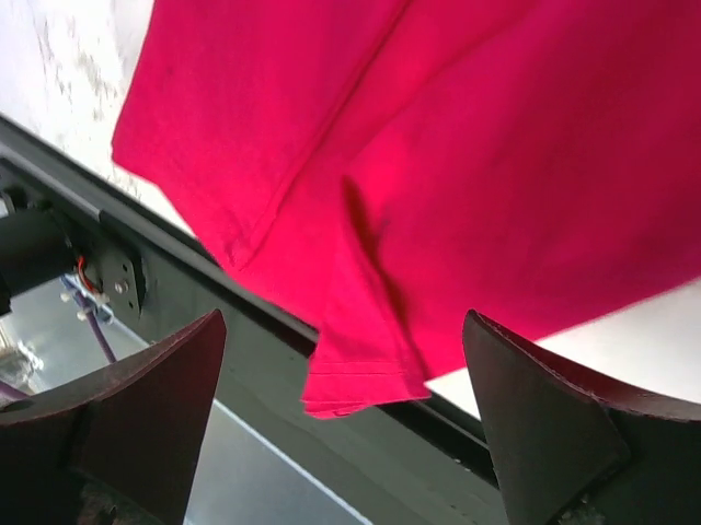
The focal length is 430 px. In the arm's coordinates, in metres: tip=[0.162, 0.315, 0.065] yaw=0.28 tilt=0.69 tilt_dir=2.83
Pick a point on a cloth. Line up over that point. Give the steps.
Cloth: at (395, 166)
Spot straight below the gripper: (405, 268)
Error right in the picture ≈ -0.007 m
Error up in the picture ≈ 0.043 m
Picture right, in the arm's axes = (cos(yaw), sin(yaw)) = (cos(0.28), sin(0.28)) = (0.961, 0.276)
Picture up, in the arm's axes = (-sin(yaw), cos(yaw)) = (-0.276, 0.961)
Move = error right * picture right + error up * picture up = -0.007 * (0.961, 0.276) + 0.043 * (-0.276, 0.961) = (-0.019, 0.039) m
Target = tip + move = (0.162, 0.315) + (-0.019, 0.039) = (0.143, 0.354) m
Distance to move = sqrt((-0.019)^2 + 0.039^2) = 0.043 m
Lined up already (within 0.02 m)? 0.043 >= 0.02, so no
